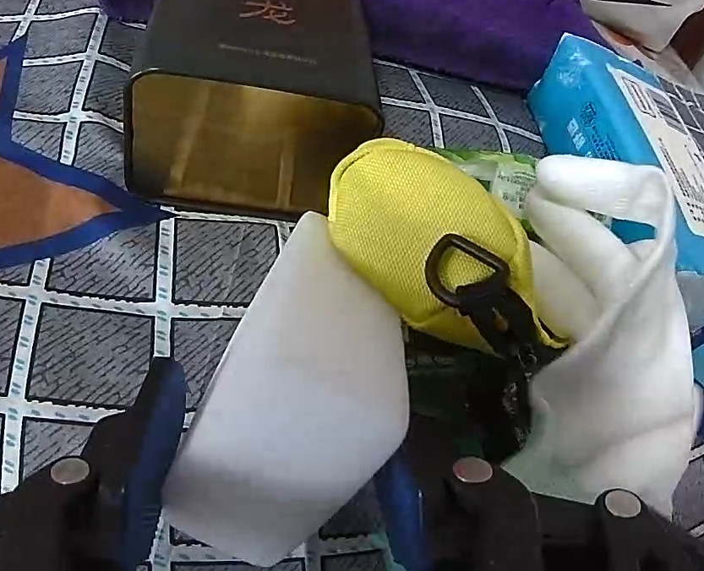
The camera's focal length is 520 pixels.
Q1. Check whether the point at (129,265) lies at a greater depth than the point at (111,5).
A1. nope

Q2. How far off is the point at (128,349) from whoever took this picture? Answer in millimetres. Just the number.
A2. 149

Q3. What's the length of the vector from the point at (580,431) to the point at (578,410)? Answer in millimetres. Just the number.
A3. 6

